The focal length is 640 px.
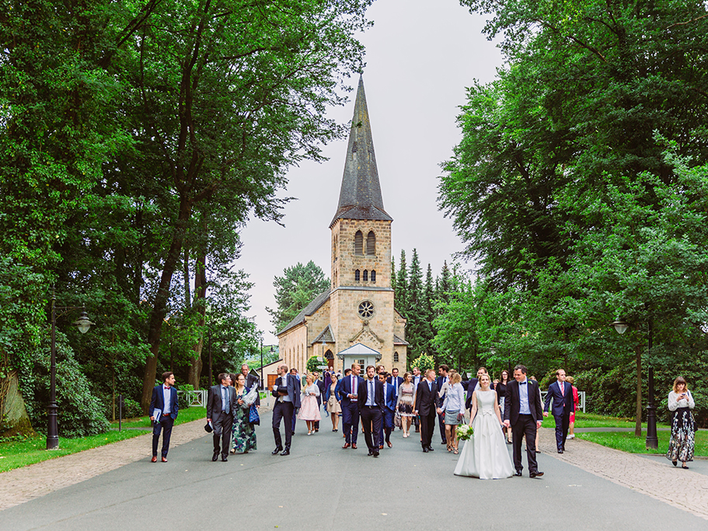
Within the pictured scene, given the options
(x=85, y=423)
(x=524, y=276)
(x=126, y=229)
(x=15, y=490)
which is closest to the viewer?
(x=15, y=490)

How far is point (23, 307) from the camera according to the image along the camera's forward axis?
52.0ft

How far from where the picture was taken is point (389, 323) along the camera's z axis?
62.7 meters

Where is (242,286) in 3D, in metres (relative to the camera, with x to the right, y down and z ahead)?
(-5.43, 1.03, 31.09)

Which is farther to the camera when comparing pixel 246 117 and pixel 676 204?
pixel 246 117

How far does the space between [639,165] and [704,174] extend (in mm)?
8380

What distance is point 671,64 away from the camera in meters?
23.7

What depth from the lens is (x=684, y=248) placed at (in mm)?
14106

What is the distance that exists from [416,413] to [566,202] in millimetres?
13213

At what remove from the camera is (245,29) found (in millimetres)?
21873

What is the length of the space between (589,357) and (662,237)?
384 inches

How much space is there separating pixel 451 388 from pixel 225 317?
53.9ft

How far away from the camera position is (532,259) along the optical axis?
29380mm

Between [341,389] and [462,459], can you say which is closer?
[462,459]

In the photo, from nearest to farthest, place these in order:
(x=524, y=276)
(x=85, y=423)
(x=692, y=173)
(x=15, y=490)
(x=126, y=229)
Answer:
(x=15, y=490) < (x=692, y=173) < (x=85, y=423) < (x=126, y=229) < (x=524, y=276)

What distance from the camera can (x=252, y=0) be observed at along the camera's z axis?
68.0ft

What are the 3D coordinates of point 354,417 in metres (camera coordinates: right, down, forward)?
(0.02, 3.56, 14.87)

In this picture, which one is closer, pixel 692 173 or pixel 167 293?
pixel 692 173

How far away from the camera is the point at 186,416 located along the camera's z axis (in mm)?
26464

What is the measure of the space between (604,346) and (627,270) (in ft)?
9.93

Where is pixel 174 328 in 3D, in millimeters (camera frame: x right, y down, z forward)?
(-7296, 2560, 25855)

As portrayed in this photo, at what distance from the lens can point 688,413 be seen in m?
12.2

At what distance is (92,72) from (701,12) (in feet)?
63.9
